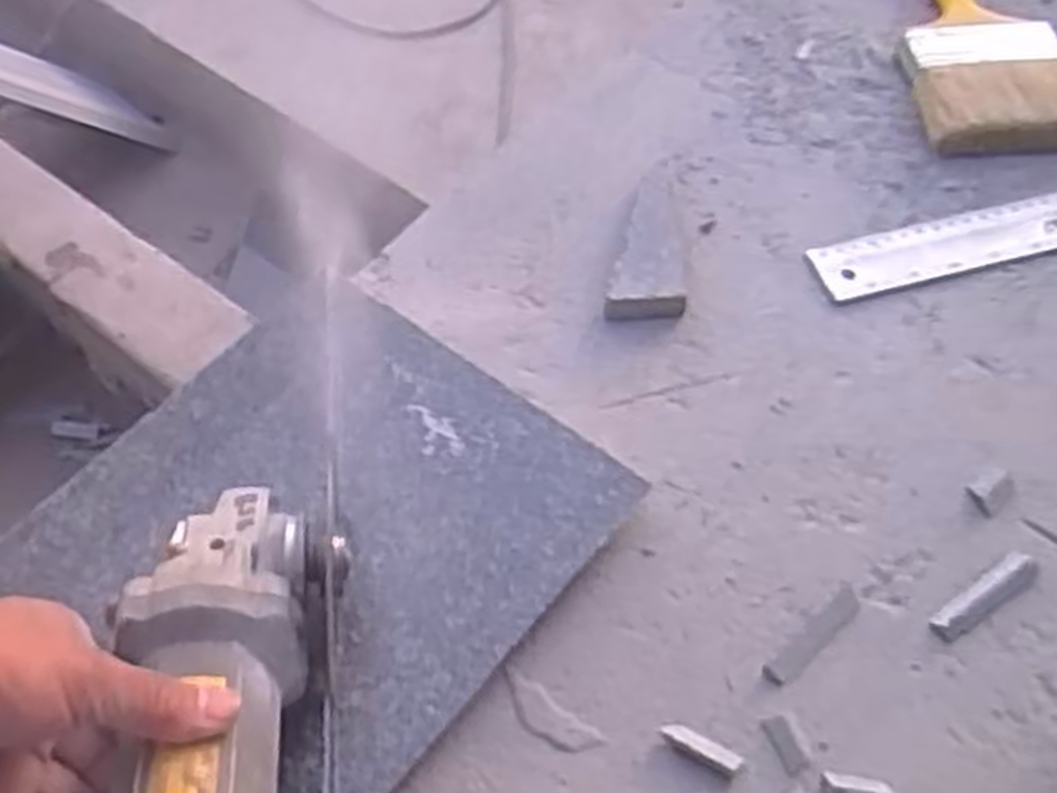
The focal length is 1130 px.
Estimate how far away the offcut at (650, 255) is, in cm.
63.4
